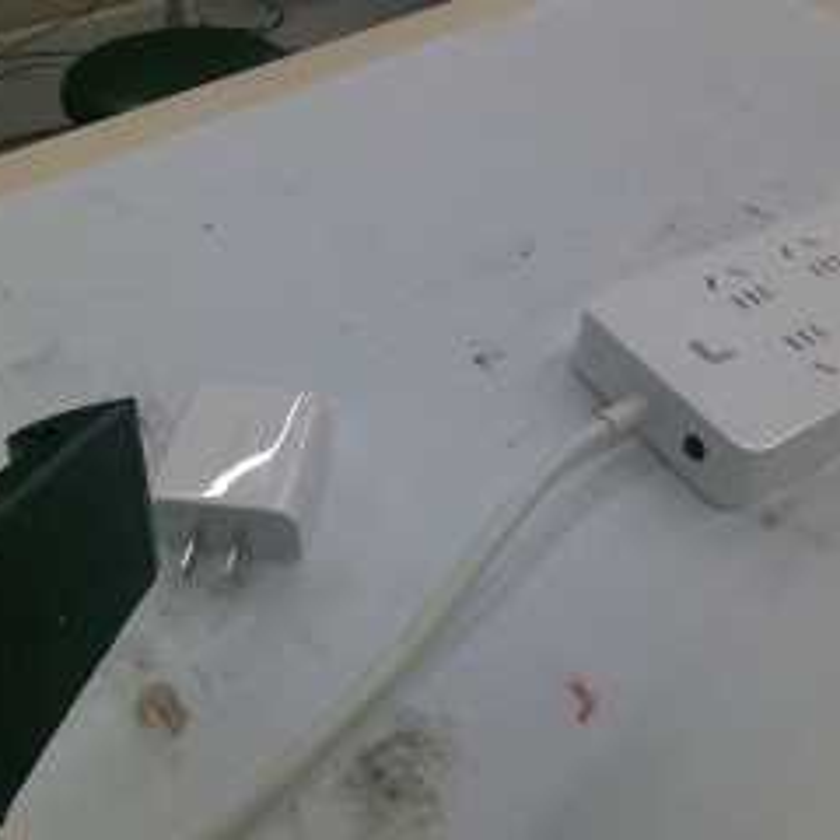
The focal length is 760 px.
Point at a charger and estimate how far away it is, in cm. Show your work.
Position in the image: (246, 470)
Edges: (233, 569), (249, 388)
Apparent span = √((249 - 233)² + (569 - 388)²) = 182 px
Real span ≈ 5.8 cm
Distance from the camera = focal length × real span / apparent span = 760 × 5.8 / 182 = 24.2 cm
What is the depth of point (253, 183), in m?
0.389
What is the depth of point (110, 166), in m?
0.398
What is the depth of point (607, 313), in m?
0.274
